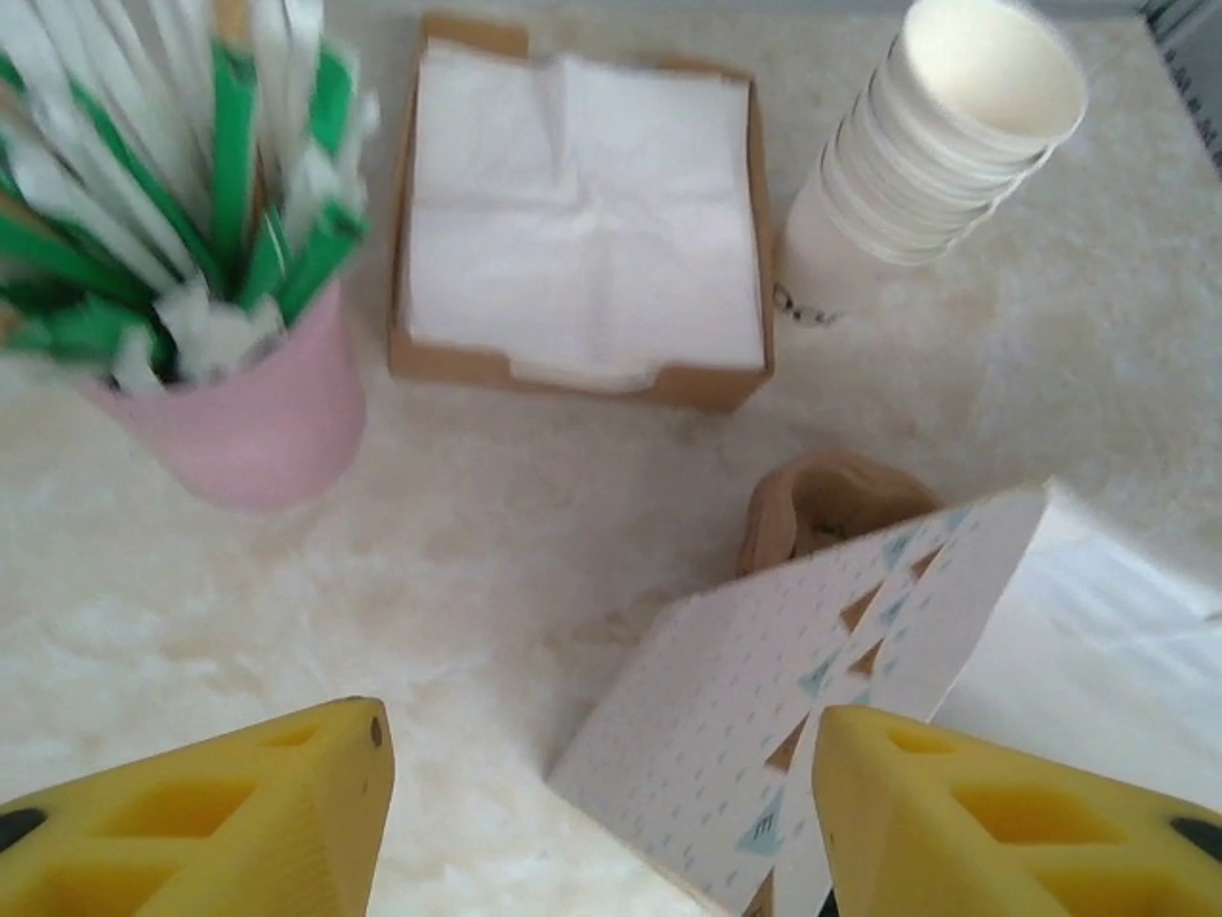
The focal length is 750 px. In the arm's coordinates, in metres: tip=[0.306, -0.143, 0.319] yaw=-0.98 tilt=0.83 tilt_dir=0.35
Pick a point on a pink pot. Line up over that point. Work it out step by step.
Pink pot: pixel (260, 440)
Where the gripper would land: (448, 734)
Gap right in the image ≈ -0.088 m
Gap up in the image ≈ 0.111 m
Image right, in the arm's axes = (cos(yaw), sin(yaw)) = (cos(-0.98), sin(-0.98)) = (0.557, -0.830)
Image up, in the arm's axes = (-sin(yaw), cos(yaw)) = (0.830, 0.557)
Move = gap right × image right + gap up × image up = -0.088 × (0.557, -0.830) + 0.111 × (0.830, 0.557) = (0.043, 0.135) m
Goal = tip + move = (0.306, -0.143) + (0.043, 0.135) = (0.349, -0.008) m
Length of the move = √(0.043² + 0.135²) = 0.142 m
Already lined up (within 0.02 m)? 0.142 ≥ 0.02, so no
